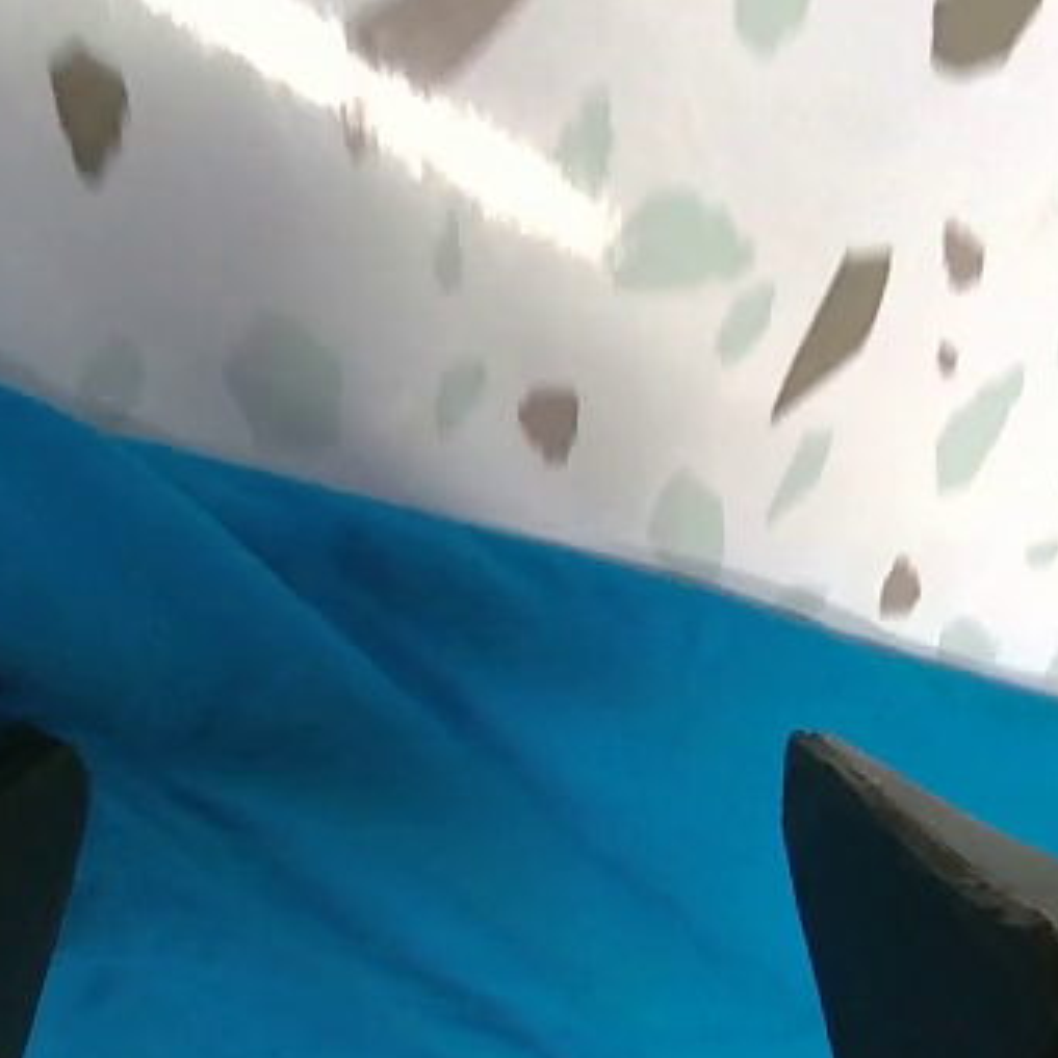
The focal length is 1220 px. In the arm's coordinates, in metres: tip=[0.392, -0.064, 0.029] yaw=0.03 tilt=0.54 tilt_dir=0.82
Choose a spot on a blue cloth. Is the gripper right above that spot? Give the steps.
Blue cloth: pixel (432, 1000)
Where the gripper would land: (389, 703)
Error right in the image ~ 0.006 m
Error up in the image ~ -0.058 m
Image right, in the arm's axes = (cos(yaw), sin(yaw)) = (cos(0.03), sin(0.03)) = (1.000, 0.030)
Image up, in the arm's axes = (-sin(yaw), cos(yaw)) = (-0.030, 1.000)
Move = error right * image right + error up * image up = 0.006 * (1.000, 0.030) + (-0.058) * (-0.030, 1.000) = (0.008, -0.058) m
Target = tip + move = (0.392, -0.064) + (0.008, -0.058) = (0.400, -0.122) m
Distance to move = sqrt(0.008**2 + (-0.058)**2) = 0.059 m
Lined up (within 0.02 m)? 0.059 >= 0.02, so no
